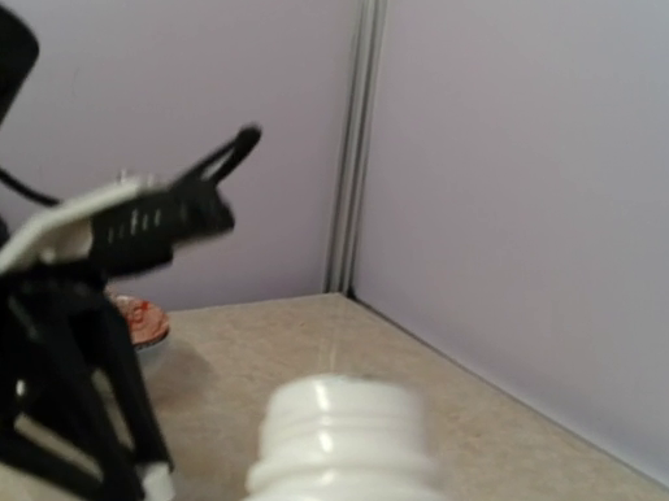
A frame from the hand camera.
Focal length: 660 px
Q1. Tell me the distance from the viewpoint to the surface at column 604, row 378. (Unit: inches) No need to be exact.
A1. Approx. 27 in.

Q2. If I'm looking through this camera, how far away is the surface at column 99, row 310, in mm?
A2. Approx. 277 mm.

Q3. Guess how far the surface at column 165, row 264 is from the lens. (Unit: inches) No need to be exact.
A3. Approx. 10 in.

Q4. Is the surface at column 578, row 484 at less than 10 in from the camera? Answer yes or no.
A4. No.

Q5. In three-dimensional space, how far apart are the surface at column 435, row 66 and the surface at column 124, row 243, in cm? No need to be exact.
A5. Approx. 70 cm.

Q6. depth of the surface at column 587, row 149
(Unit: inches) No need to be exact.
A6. Approx. 27 in.

